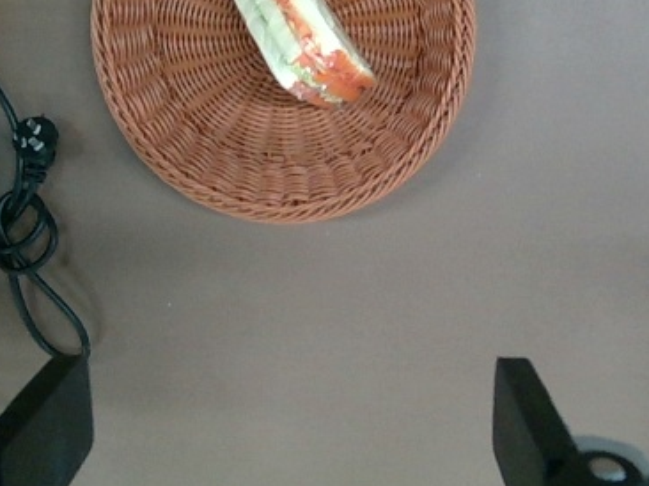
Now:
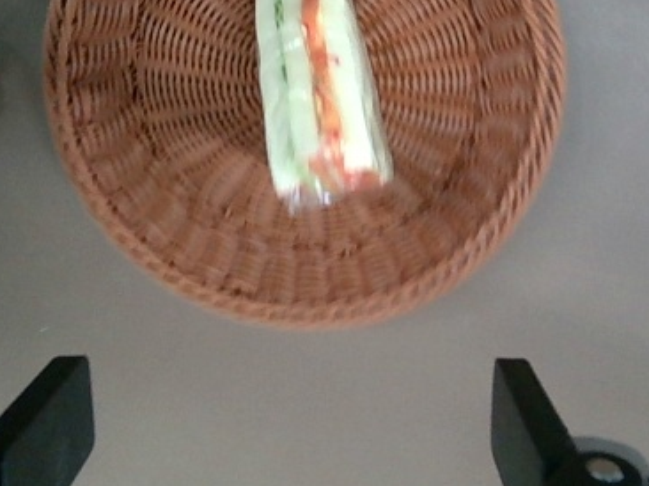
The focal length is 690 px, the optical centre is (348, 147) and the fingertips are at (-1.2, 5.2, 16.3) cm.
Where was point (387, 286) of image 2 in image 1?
[400, 156]
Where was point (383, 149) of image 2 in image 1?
[358, 56]
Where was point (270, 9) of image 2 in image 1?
out of view
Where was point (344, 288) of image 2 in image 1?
[371, 171]
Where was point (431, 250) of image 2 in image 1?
[423, 118]
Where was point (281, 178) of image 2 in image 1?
[284, 79]
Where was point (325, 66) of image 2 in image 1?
[287, 0]
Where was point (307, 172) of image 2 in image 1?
[300, 69]
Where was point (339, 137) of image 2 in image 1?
[312, 36]
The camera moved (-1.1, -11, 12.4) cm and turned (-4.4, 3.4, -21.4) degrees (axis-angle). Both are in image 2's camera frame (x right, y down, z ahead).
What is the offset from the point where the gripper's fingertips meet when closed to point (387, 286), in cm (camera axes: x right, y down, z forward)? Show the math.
Match in image 1: (400, 156)
Lens distortion: small
Corrected for the turn = (400, 156) rotated by (4.4, -3.4, 21.4) degrees = (363, 115)
Shift in y = 115 - 286 = -171 px
Pixels from centre = 115 - 147 = -32 px
Depth = (focal length * move down - pixels from centre * move ahead) / shift = (690 * (-11) - (-32) * 12.4) / (-171) = (-7590 - (-396.8)) / (-171) = -7193.2 / (-171) = 42.1 cm
Right of the camera = (x - centre x) * depth / focal length = (387 - 348) * 42.1 / 690 = 2.4 cm
Down from the camera = (y - centre y) * depth / focal length = (286 - 147) * 42.1 / 690 = 8.5 cm
From the fingertips = (right, down, depth) - fingertips = (2.4, 8.5, 42.1) - (-1.2, 5.2, 16.3) = (3.6, 3.3, 25.8) cm
Between the fingers? no
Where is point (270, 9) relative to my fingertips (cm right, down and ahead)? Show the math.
Match in image 1: out of view, so can't triangulate
Depth by eye: about 37.2 cm
Right of the camera = (x - centre x) * depth / focal length = (270 - 348) * 37.2 / 690 = -4.2 cm
Down from the camera = (y - centre y) * depth / focal length = (9 - 147) * 37.2 / 690 = -7.4 cm
From the fingertips = (right, down, depth) - fingertips = (-4.2, -7.4, 37.2) - (-1.2, 5.2, 16.3) = (-3.0, -12.6, 20.9) cm
Between the fingers? no
